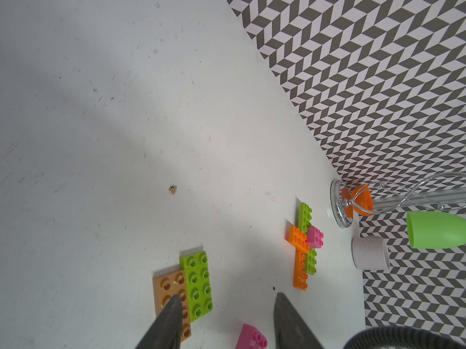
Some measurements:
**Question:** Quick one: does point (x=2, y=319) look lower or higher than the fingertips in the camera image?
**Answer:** Lower

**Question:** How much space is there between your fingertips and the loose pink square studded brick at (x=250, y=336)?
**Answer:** Approx. 21.8 cm

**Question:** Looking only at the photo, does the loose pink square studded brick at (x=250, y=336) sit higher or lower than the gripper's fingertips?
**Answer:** Lower

